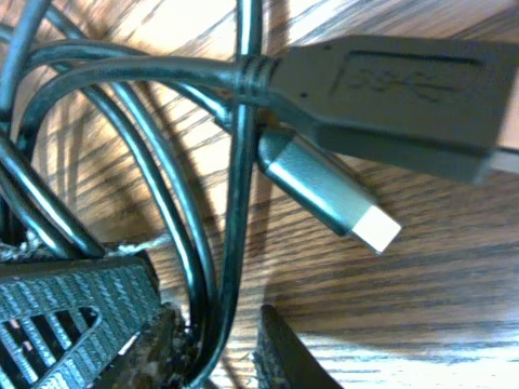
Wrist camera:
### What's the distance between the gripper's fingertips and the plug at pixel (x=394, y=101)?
~7.0 cm

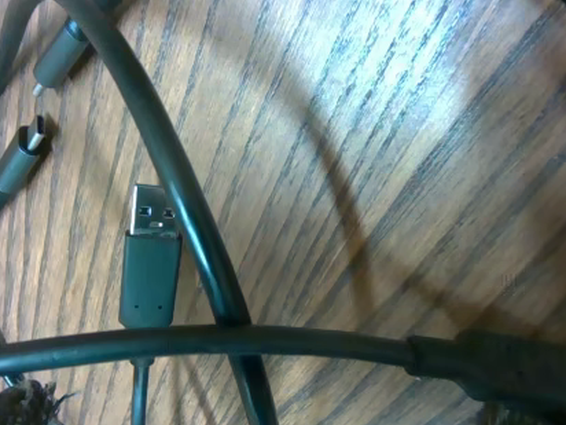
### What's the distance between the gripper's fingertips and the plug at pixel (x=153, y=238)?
~5.3 cm

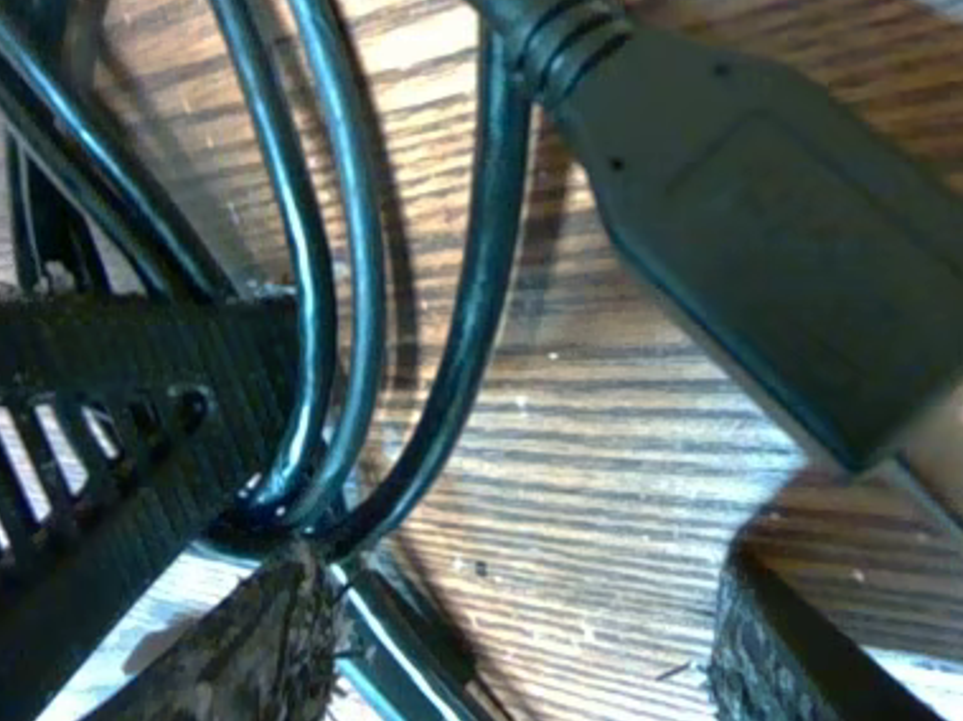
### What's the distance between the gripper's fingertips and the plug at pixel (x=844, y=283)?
~5.6 cm

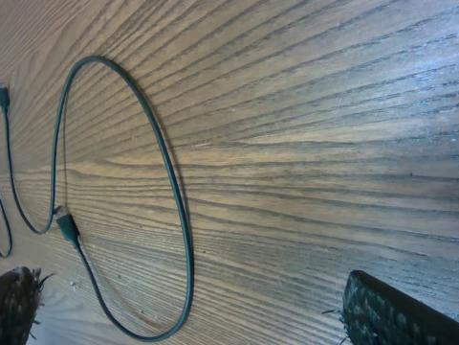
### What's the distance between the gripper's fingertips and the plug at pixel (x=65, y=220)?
~26.8 cm

